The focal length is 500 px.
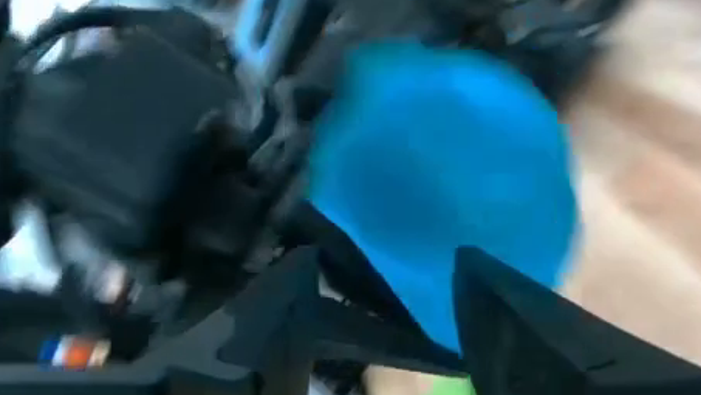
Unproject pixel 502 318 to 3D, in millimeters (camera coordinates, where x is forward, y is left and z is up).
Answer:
(80, -24, -19)

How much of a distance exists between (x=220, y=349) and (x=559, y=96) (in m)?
0.407

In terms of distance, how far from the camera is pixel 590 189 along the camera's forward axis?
14.52 inches

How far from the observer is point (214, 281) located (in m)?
0.166

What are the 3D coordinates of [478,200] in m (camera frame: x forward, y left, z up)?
(0.131, -0.033, -0.001)

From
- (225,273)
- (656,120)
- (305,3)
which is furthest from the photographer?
(305,3)

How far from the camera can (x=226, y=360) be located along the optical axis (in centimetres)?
6.1

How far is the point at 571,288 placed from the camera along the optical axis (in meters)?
0.362

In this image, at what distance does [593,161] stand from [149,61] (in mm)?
336

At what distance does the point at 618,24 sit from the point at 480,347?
385 mm

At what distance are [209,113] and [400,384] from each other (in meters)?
0.427

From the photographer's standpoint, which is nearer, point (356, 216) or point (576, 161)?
point (356, 216)

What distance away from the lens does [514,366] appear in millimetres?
77

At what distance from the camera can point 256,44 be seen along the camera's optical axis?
0.850m

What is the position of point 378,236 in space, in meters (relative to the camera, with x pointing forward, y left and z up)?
(0.137, -0.008, -0.010)

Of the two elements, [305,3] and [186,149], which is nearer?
[186,149]

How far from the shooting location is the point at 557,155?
0.128 metres

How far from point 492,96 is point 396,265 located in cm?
5.1

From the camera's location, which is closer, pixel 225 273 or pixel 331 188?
pixel 331 188

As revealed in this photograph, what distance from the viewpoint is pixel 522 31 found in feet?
1.352

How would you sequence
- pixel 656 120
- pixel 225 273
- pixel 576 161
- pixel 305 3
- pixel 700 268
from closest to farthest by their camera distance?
pixel 225 273
pixel 700 268
pixel 656 120
pixel 576 161
pixel 305 3

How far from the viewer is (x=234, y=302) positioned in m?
0.078

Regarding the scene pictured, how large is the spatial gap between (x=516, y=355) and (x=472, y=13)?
1.212 ft
